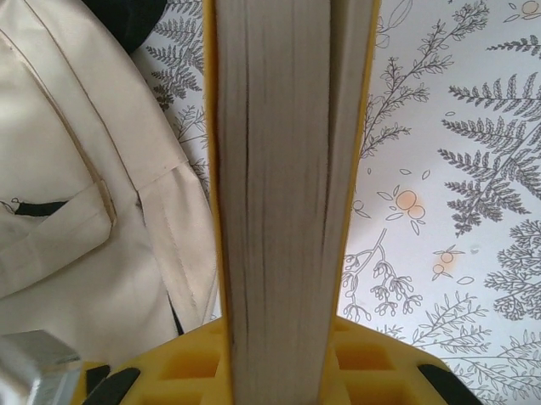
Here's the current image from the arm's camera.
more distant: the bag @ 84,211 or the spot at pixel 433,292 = bag @ 84,211
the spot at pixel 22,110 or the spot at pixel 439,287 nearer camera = spot at pixel 439,287
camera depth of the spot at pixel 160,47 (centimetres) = 26.0
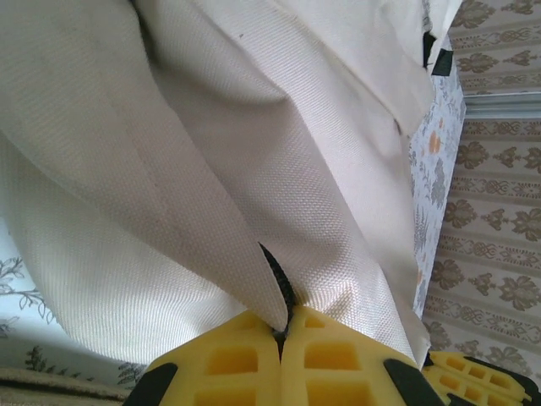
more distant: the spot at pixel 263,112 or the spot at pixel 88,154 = spot at pixel 263,112
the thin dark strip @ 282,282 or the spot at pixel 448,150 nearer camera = thin dark strip @ 282,282
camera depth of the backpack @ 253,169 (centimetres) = 10.2
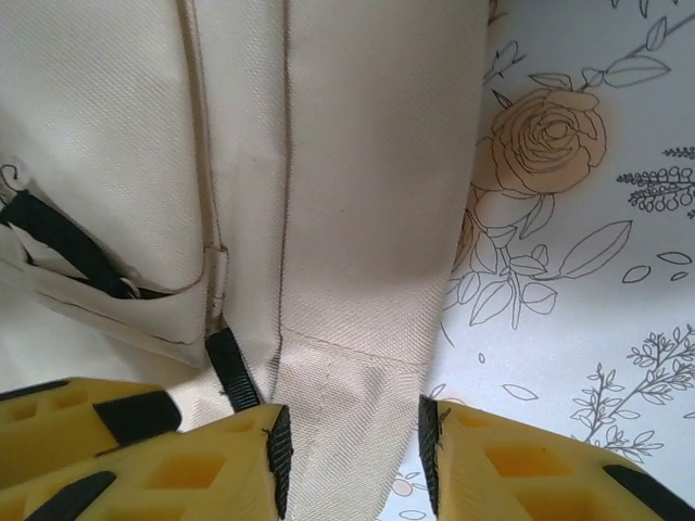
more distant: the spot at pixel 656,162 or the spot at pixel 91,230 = spot at pixel 91,230
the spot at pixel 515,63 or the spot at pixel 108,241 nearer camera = spot at pixel 515,63
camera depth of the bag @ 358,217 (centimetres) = 11.5
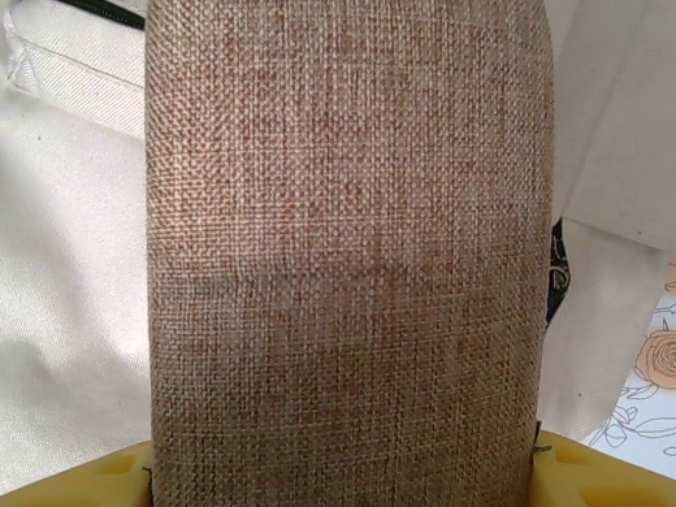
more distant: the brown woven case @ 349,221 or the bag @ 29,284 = bag
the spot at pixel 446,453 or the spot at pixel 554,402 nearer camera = spot at pixel 446,453
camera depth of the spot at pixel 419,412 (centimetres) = 6.9
